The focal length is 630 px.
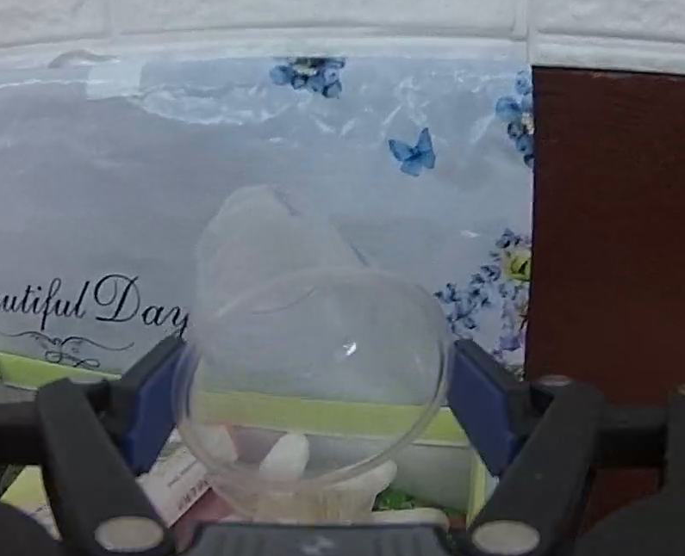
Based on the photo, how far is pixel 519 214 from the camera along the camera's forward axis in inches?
10.28

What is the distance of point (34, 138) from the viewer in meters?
0.289

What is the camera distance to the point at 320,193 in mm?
272

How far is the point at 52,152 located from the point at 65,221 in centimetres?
3.5

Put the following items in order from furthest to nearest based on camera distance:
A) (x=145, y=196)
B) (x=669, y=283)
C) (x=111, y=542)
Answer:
(x=145, y=196) → (x=669, y=283) → (x=111, y=542)

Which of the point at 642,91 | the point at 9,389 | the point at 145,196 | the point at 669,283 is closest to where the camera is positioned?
the point at 642,91

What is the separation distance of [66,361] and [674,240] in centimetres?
31.4

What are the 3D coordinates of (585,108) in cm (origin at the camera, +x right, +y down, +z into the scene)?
(10.0, -6.7, 24.3)

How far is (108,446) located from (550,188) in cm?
22.1

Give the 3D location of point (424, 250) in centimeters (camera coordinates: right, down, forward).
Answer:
(3.5, -1.1, 27.3)

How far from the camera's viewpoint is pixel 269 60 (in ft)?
0.863

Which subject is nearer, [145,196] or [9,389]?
[145,196]

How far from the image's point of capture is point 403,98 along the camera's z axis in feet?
0.832

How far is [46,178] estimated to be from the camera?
0.294 metres

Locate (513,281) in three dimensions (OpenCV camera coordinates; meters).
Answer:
(0.074, 0.003, 0.272)

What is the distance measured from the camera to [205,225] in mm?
287

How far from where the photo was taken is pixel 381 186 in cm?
26.7

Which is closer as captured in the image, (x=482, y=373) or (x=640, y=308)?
(x=482, y=373)

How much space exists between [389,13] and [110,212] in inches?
6.32

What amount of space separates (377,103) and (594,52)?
10.0cm

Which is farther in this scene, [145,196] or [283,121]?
[145,196]

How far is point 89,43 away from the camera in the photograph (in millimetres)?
292

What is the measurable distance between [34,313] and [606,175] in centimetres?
29.5
